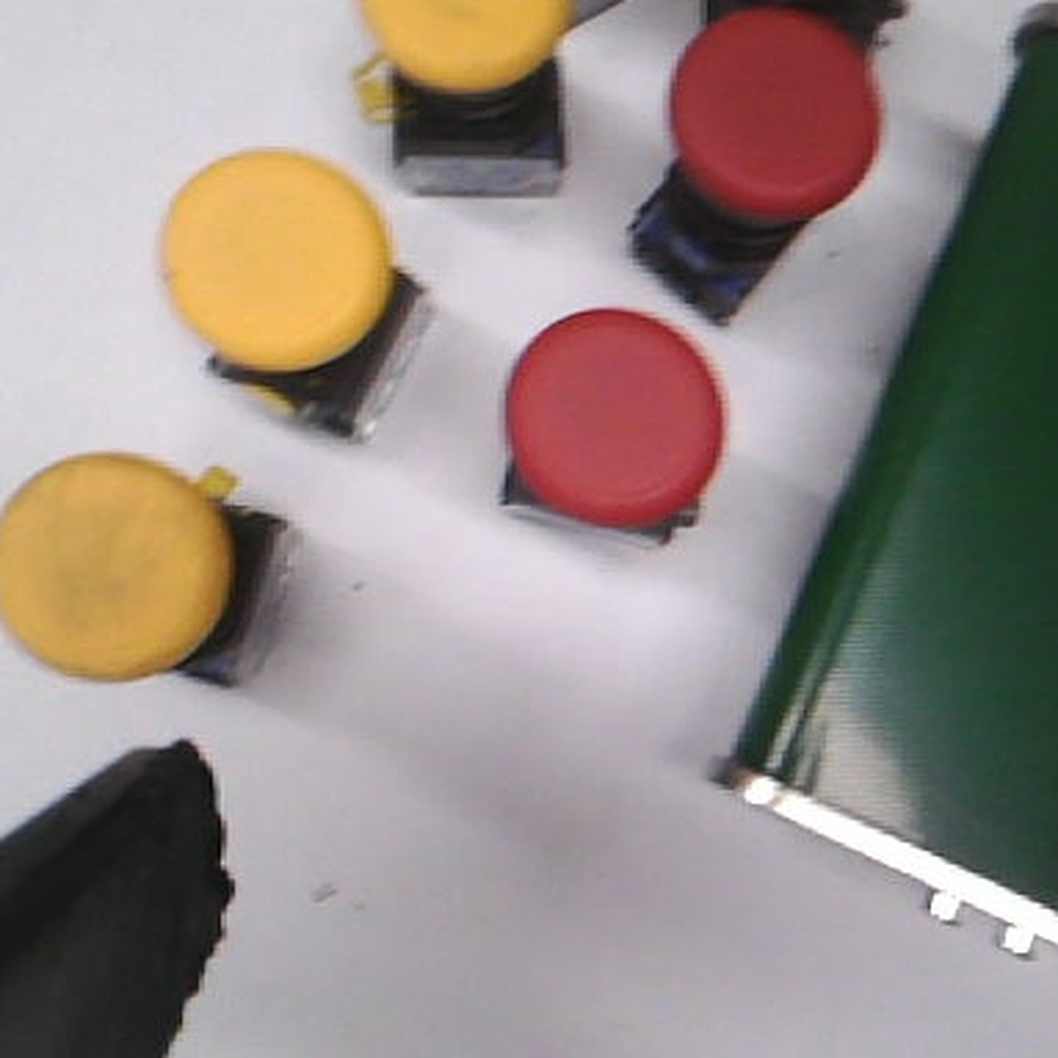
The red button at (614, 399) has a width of 0.036 m.
